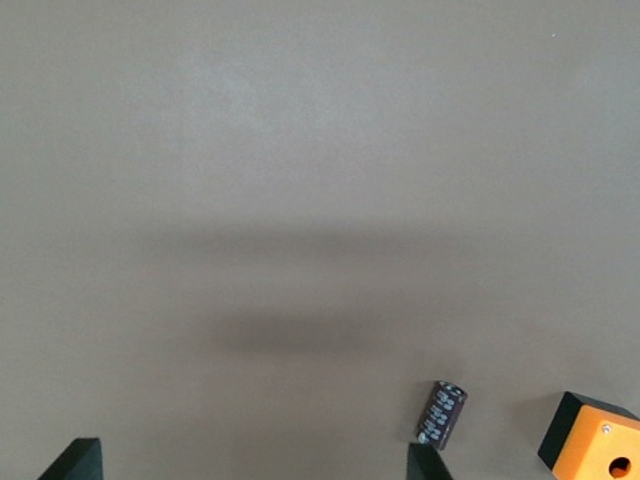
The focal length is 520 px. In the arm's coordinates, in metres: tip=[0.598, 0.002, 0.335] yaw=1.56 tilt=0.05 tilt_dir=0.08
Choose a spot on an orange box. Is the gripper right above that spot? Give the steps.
Orange box: at (607, 452)
Going straight down, the gripper lands at: (277, 271)
Error right in the picture ≈ 0.298 m
Error up in the picture ≈ -0.162 m
Picture right, in the arm's axes = (cos(yaw), sin(yaw)) = (cos(1.56), sin(1.56)) = (0.011, 1.000)
Picture up, in the arm's axes = (-sin(yaw), cos(yaw)) = (-1.000, 0.011)
Move = error right × picture right + error up × picture up = 0.298 × (0.011, 1.000) + (-0.162) × (-1.000, 0.011) = (0.165, 0.296) m
New position = tip + move = (0.598, 0.002) + (0.165, 0.296) = (0.763, 0.298) m
Length of the move = √(0.165² + 0.296²) = 0.339 m
Lined up (within 0.02 m)? 0.339 ≥ 0.02, so no
